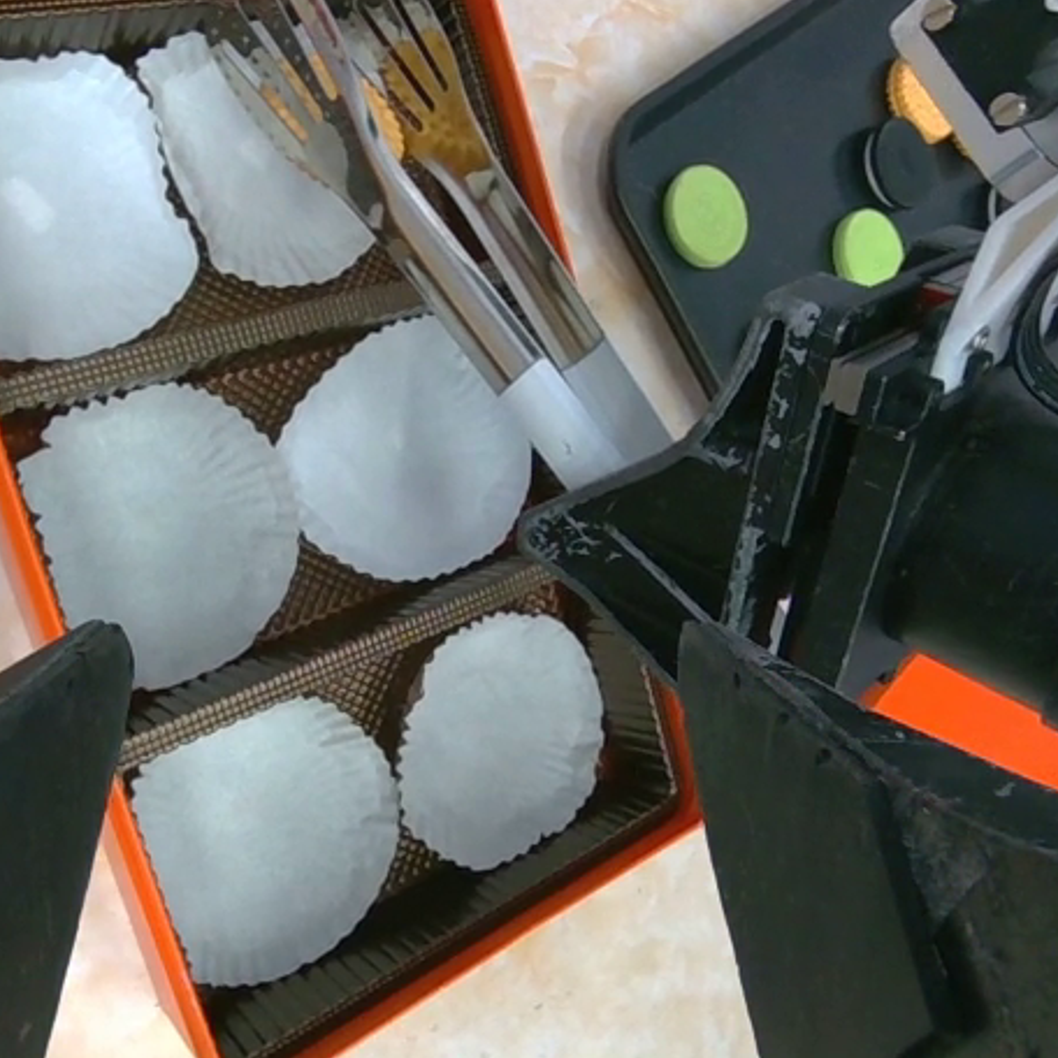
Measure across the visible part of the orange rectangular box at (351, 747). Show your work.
Actual size ≈ 13.1 cm
Opposite edges: (272, 622), (483, 957)
Size in the image = √((483 - 272)² + (957 - 622)²) = 396 px
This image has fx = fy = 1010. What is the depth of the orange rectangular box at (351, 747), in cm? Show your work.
Distance from the camera = focal length · actual size / size in the image = 1010 · 13.1 / 396 = 33.4 cm
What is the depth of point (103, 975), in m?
0.319
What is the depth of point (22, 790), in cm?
10.8
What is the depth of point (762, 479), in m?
0.202
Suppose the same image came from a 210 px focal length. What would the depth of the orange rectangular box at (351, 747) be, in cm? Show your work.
Distance from the camera = focal length · actual size / size in the image = 210 · 13.1 / 396 = 6.9 cm
